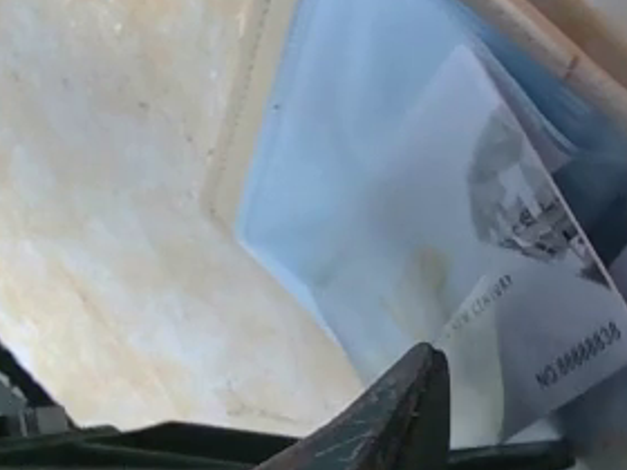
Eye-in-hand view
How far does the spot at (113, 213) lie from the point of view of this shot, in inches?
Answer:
Approximately 10.7 in.
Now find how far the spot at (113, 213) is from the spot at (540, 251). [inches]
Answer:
That's roughly 6.0 in.
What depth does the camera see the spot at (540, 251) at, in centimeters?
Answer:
14.5 cm, roughly.
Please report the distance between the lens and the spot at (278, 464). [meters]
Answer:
It's 0.099 m away.
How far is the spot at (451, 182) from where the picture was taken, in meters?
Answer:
Maybe 0.159 m.
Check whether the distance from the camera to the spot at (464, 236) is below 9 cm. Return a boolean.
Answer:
False
